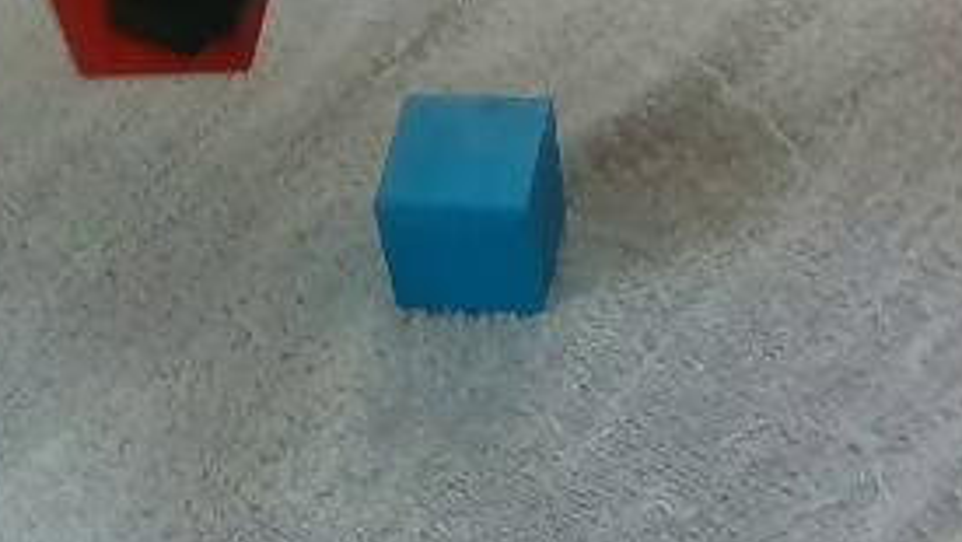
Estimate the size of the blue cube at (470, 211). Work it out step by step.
Real size ~ 5.4 cm
Endpoints: (470, 96), (470, 312)
Size in the image = 312 - 96 = 216 px
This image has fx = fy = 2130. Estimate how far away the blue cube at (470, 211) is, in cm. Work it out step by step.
Distance = focal length * real size / size in the image = 2130 * 5.4 / 216 = 53.2 cm
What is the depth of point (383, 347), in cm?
54.2
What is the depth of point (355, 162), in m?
0.585
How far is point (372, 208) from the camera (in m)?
0.573
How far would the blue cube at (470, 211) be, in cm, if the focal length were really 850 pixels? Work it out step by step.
Distance = focal length * real size / size in the image = 850 * 5.4 / 216 = 21.2 cm
